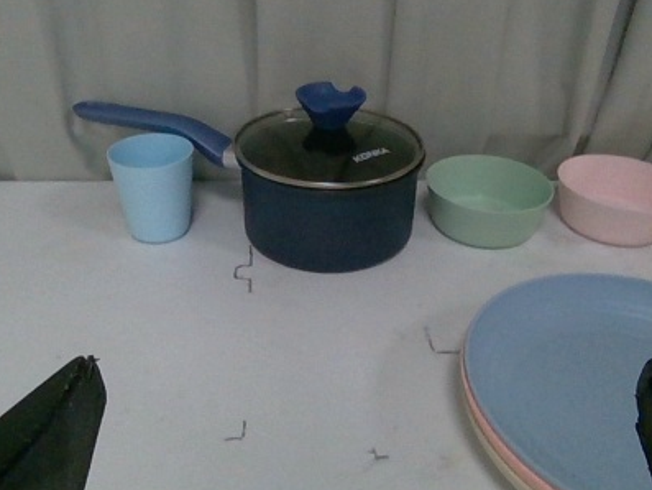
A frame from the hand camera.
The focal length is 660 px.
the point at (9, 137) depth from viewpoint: 64.1 centimetres.
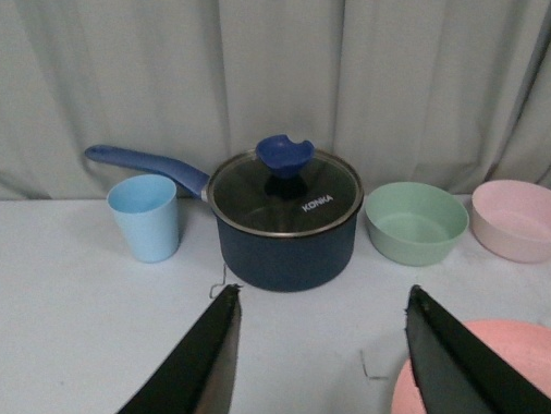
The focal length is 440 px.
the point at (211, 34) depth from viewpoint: 44.6 centimetres.
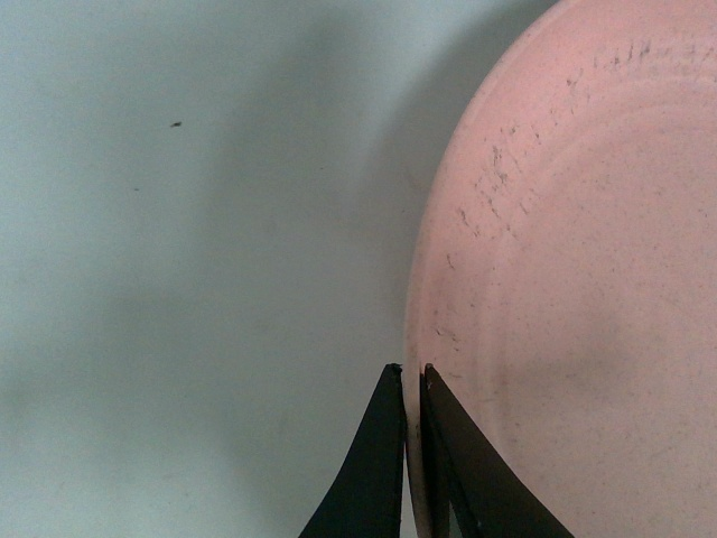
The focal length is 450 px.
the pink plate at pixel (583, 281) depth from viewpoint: 12.9 centimetres.
